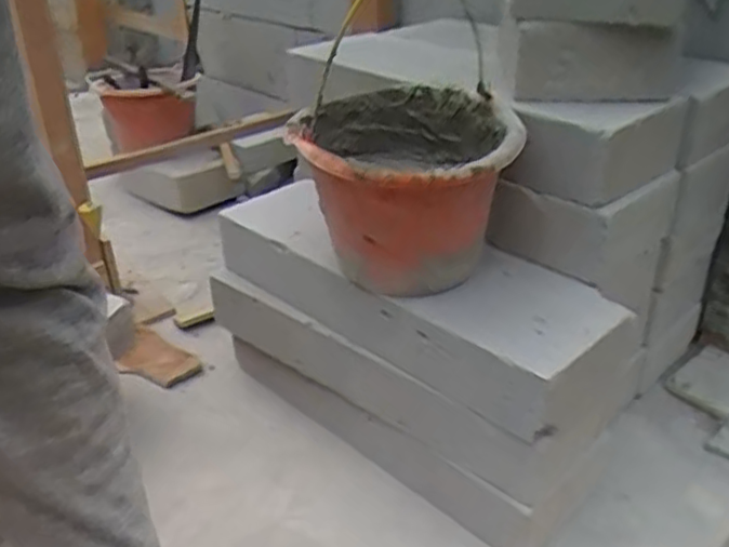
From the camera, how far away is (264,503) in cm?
104.6

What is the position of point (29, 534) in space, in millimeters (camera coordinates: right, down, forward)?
(-162, 127, 348)

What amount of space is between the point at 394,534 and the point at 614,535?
12.37 inches

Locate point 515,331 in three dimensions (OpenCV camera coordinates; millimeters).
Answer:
(181, 69, 860)

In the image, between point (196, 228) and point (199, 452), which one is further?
point (196, 228)

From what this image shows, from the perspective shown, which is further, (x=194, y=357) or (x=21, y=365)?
(x=194, y=357)

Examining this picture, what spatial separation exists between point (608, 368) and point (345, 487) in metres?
0.415

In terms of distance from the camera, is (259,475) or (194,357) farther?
(194,357)

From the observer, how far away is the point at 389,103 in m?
1.012

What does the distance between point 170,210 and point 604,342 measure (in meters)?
1.282

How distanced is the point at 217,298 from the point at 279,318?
0.528ft

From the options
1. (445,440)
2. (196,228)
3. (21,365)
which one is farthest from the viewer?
(196,228)

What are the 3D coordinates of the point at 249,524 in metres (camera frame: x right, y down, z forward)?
(-0.162, 0.353, 1.007)

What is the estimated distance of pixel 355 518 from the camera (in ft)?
3.268

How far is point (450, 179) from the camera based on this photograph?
77.5 centimetres

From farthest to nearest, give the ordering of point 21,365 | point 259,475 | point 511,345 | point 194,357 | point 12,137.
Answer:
point 194,357 → point 259,475 → point 511,345 → point 21,365 → point 12,137

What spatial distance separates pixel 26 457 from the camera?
1.101 feet

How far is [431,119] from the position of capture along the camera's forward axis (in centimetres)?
99.0

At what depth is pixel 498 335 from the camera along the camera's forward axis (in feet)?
2.779

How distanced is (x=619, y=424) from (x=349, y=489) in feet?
1.548

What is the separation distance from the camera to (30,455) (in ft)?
1.106

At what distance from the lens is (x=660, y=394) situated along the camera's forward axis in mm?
1250

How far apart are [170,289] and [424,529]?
0.812 meters
